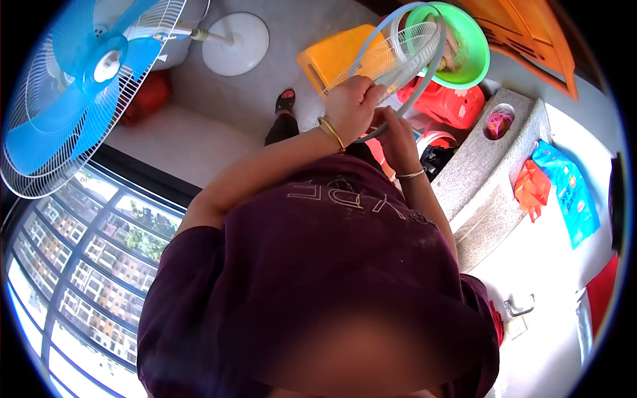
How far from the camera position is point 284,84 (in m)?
0.932

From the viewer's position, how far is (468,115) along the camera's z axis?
65.3 centimetres

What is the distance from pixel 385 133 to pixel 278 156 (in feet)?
0.705

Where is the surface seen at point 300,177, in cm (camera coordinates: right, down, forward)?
(-1.4, -3.8, 28.5)

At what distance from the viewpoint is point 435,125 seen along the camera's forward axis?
86.4 cm

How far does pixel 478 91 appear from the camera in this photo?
0.566m

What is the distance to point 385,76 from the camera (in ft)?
1.476

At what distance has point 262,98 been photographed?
96.6cm

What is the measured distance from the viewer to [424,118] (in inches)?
39.98

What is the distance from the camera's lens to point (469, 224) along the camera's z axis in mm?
863

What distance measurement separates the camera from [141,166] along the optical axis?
0.524 meters

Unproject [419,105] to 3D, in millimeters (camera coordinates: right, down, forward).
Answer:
(543, -491, 829)

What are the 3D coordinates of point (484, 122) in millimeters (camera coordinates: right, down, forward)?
(681, -324, 538)
